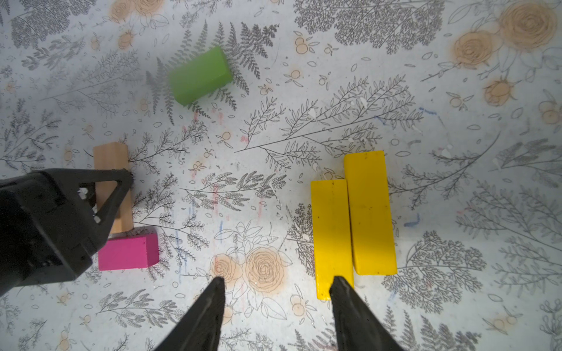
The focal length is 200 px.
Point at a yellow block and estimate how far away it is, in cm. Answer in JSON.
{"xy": [330, 208], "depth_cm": 16.3}
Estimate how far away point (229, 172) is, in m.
0.199
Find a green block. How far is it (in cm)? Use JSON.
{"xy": [203, 75], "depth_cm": 19.5}
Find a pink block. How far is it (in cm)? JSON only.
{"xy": [127, 252], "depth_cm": 19.7}
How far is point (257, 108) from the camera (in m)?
0.198
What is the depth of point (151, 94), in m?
0.224
